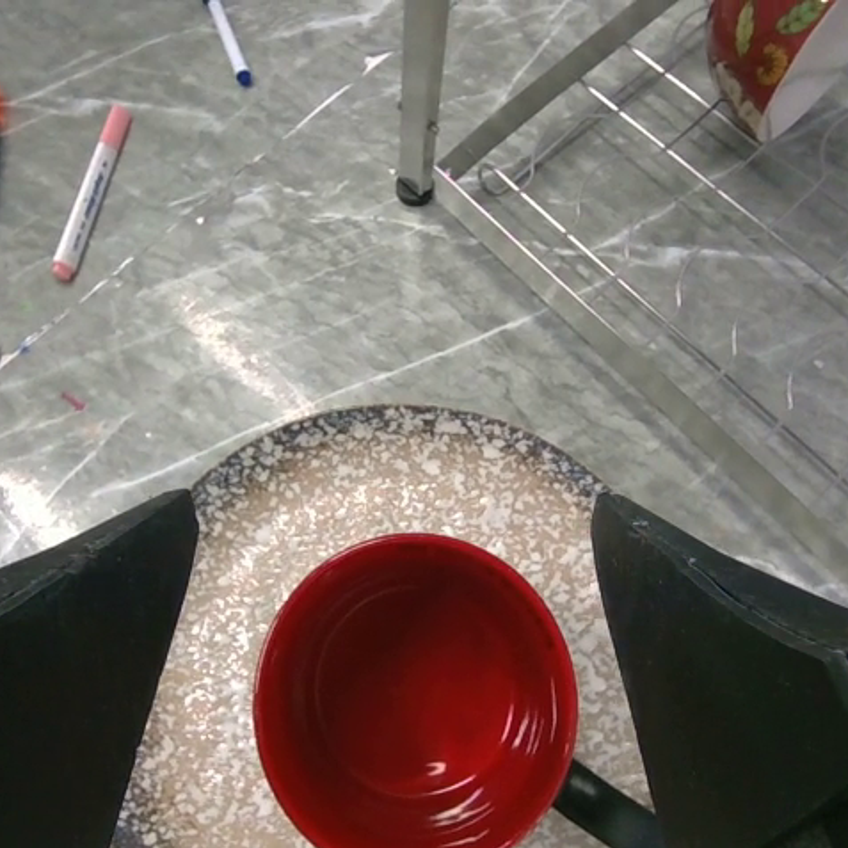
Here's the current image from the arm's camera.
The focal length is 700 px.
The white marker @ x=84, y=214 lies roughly 357 mm from the fingertips.
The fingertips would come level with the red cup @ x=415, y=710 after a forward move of 20 mm.
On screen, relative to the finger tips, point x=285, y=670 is lower.
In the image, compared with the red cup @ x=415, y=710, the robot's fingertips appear higher.
